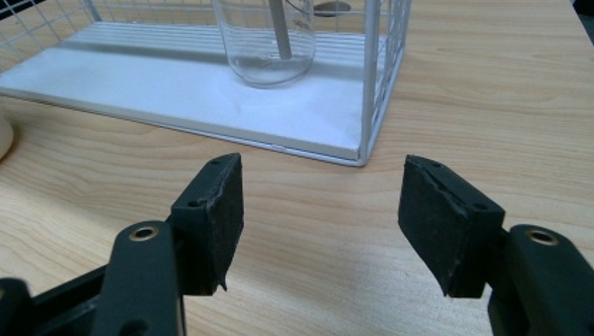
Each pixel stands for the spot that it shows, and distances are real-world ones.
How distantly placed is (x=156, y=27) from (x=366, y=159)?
314mm

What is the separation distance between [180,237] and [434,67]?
26.4cm

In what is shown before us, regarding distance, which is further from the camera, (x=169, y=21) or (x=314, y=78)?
(x=169, y=21)

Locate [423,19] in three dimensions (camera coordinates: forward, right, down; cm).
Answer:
(33.2, 13.7, -16.2)

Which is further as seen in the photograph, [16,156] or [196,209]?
[16,156]

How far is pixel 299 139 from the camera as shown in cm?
19.9

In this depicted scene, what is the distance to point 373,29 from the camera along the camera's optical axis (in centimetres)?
13.3

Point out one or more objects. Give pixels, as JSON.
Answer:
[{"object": "glass", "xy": [267, 40]}]

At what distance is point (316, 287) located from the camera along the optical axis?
150mm

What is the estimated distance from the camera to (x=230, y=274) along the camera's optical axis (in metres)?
0.16

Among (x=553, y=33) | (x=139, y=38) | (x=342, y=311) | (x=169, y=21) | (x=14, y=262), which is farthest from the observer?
(x=169, y=21)

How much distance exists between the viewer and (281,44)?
21.7cm

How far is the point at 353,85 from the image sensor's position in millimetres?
233

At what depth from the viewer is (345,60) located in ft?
0.85

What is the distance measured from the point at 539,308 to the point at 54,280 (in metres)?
0.21

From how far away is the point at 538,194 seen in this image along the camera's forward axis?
0.17 m

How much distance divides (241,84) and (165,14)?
0.916 feet

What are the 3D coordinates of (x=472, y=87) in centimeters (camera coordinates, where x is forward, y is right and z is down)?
(24.1, 13.8, -6.4)
